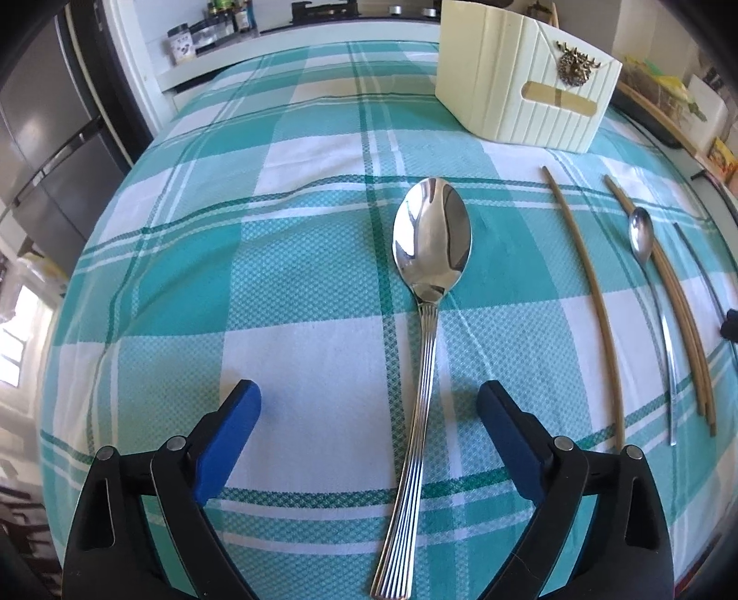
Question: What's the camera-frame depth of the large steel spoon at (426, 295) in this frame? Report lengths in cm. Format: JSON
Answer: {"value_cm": 13.0}

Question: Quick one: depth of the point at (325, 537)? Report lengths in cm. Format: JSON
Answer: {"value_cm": 8.4}

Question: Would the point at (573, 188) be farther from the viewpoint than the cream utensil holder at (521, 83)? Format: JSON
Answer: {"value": true}

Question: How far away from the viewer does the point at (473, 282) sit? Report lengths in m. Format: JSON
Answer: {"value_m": 0.137}

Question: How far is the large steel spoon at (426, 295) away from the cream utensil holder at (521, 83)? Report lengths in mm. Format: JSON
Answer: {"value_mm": 193}

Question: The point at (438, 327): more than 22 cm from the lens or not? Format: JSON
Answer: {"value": false}

